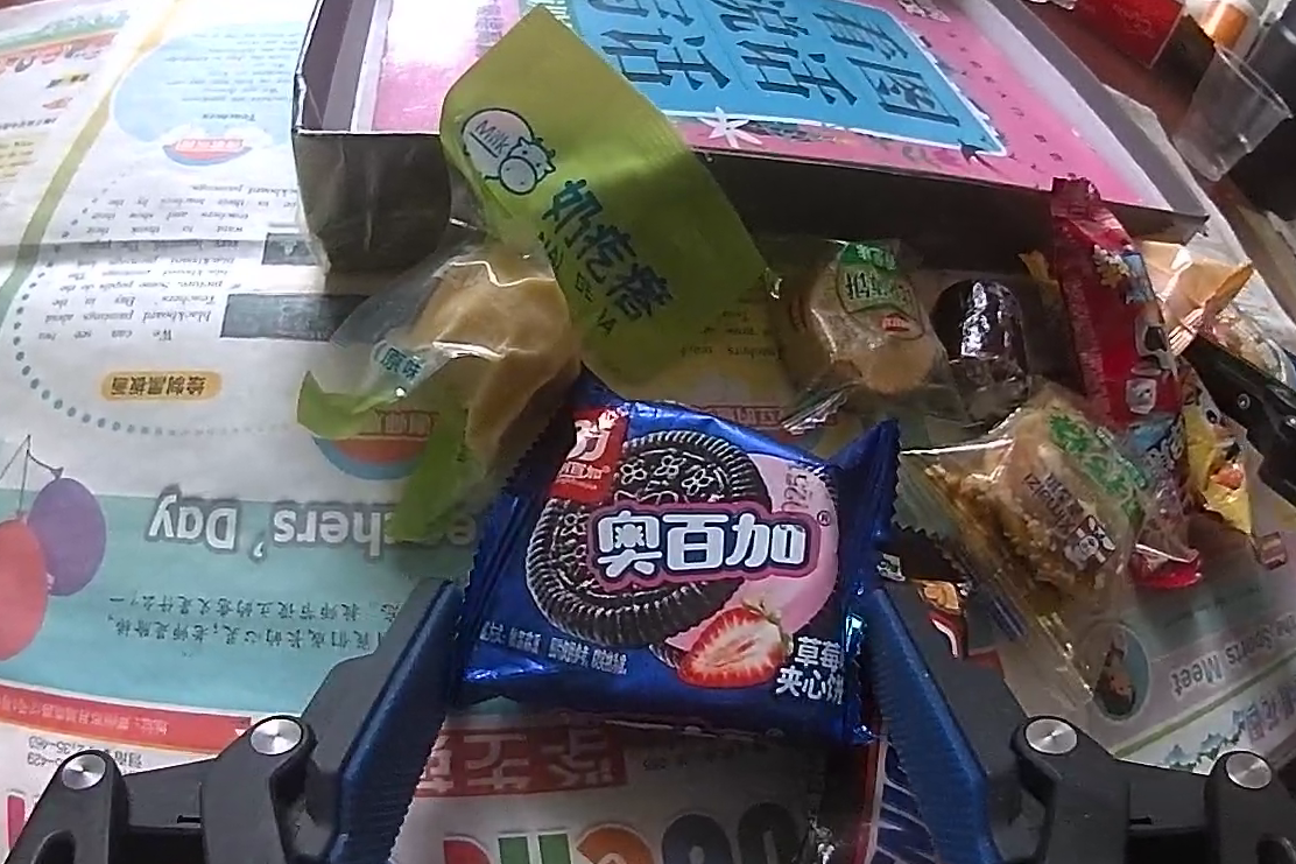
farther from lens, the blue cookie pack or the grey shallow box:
The grey shallow box
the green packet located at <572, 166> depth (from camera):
0.13 metres
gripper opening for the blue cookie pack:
0.06 metres
